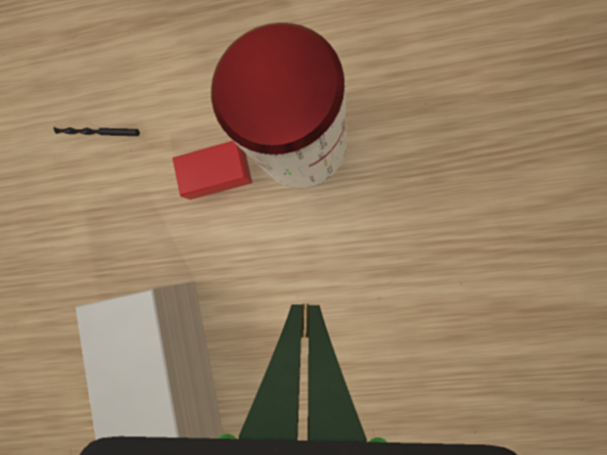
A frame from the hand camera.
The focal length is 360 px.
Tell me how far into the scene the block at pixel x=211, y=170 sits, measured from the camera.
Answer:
Looks like 28 centimetres.
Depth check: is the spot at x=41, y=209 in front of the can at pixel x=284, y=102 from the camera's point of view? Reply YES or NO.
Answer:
NO
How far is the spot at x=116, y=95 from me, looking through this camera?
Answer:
Depth: 32 centimetres.
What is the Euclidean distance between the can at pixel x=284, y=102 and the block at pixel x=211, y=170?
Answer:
About 12 centimetres apart.
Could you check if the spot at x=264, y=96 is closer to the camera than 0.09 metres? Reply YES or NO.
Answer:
NO
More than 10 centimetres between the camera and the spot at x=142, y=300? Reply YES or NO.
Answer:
YES
